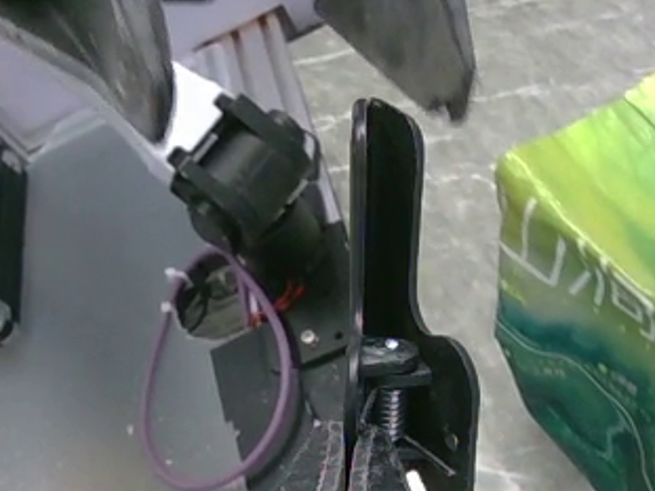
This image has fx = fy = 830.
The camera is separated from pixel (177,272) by 27.0in.
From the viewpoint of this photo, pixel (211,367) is 24.6in away.
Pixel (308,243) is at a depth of 24.2in.
